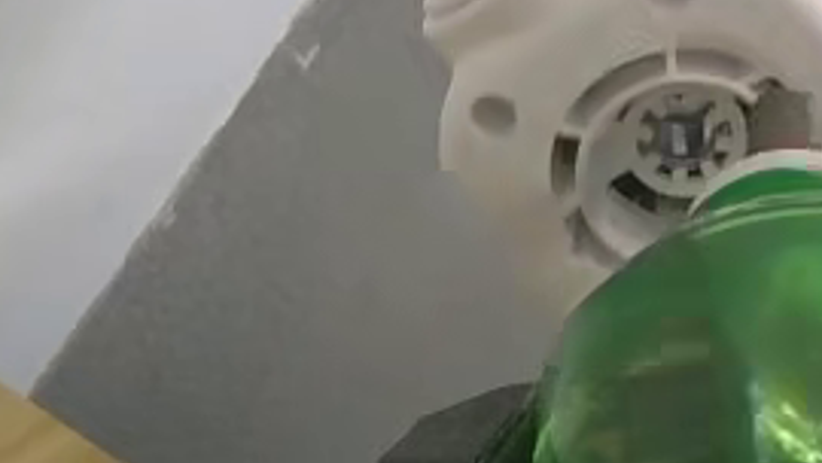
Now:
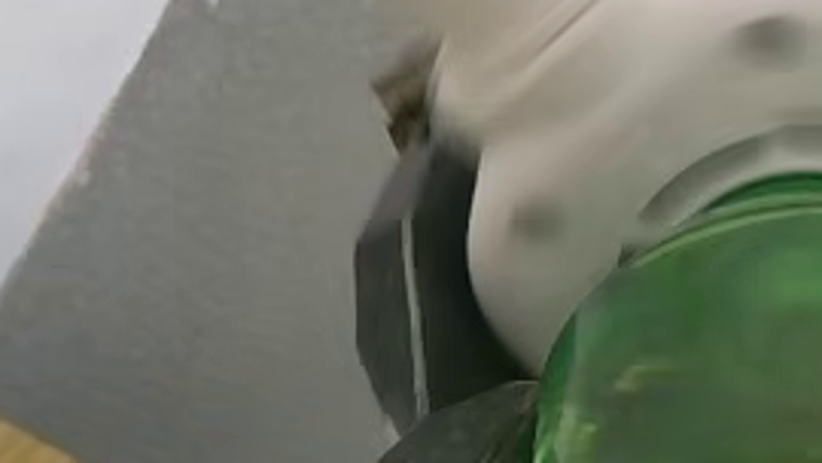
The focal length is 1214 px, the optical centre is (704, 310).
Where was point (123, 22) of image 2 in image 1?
[223, 78]
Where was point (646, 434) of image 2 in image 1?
on the gripper
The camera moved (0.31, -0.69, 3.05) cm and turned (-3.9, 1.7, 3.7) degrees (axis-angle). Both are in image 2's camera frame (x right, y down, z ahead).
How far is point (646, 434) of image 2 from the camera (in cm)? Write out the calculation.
Match in image 1: it moves with the camera, so can't triangulate
Depth ≈ 7.6 cm
